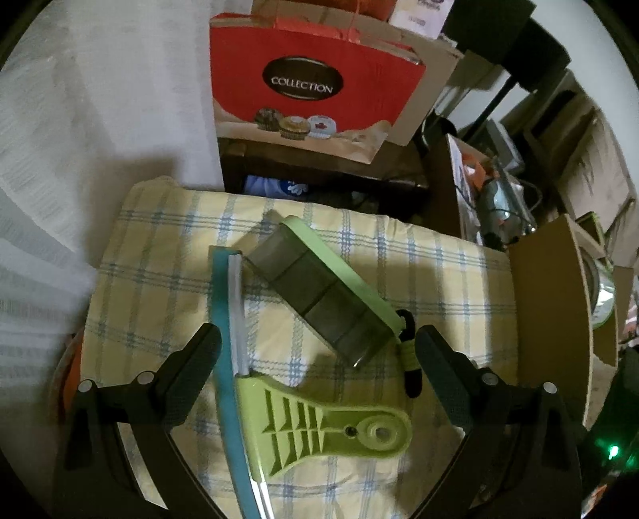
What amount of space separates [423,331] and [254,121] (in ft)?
1.351

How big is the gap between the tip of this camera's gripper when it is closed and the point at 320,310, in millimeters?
9

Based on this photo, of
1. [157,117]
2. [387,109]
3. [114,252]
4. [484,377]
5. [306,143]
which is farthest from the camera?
[306,143]

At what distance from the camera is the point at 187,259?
0.153 meters

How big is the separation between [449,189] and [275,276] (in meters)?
0.439

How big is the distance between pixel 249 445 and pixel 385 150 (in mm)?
540

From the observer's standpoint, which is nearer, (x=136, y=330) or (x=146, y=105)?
(x=136, y=330)

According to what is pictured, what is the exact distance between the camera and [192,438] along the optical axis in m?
0.111

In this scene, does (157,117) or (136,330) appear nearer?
(136,330)

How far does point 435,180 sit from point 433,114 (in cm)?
40.5

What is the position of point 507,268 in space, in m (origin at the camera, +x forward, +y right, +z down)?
(0.213, 0.210, 0.012)

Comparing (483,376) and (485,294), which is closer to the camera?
(483,376)

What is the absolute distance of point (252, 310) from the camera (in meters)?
0.151

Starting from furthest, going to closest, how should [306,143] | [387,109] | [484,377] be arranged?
[306,143] → [387,109] → [484,377]

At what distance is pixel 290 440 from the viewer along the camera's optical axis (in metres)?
0.119

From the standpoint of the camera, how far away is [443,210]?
449 mm

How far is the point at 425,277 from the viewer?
18.4 cm

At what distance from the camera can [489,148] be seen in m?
0.666

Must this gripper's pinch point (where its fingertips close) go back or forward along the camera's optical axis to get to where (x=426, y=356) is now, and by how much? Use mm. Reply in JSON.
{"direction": "back", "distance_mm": 38}

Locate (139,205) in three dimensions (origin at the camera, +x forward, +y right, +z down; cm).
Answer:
(15.9, -14.5, -4.2)

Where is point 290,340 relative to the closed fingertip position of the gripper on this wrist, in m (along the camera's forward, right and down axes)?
(0.018, -0.017, 0.018)

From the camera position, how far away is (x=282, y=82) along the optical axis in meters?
0.294

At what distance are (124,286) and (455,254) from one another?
272mm

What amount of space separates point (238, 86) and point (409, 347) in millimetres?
399

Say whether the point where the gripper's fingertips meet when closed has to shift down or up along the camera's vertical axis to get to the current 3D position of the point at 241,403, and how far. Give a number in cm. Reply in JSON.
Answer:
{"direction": "down", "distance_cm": 5.1}

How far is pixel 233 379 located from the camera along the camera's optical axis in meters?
0.128

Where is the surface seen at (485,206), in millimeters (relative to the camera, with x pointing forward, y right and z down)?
(474, 396, -120)
